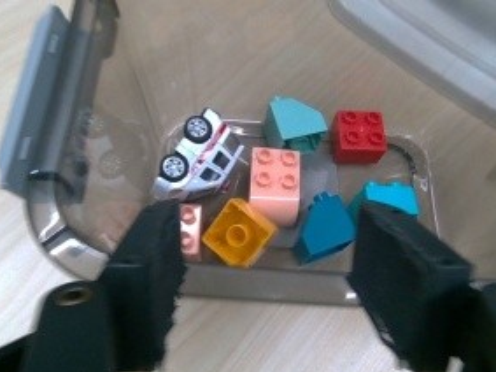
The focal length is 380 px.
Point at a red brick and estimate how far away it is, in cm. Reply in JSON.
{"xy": [360, 135], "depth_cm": 25.7}
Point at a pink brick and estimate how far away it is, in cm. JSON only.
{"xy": [274, 183], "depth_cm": 24.2}
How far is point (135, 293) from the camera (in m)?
0.073
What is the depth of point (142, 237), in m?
0.083
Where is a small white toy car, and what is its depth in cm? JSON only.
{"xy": [198, 158], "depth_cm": 22.7}
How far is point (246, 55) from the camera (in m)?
0.309
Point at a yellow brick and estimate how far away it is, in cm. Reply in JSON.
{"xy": [239, 230], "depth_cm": 22.7}
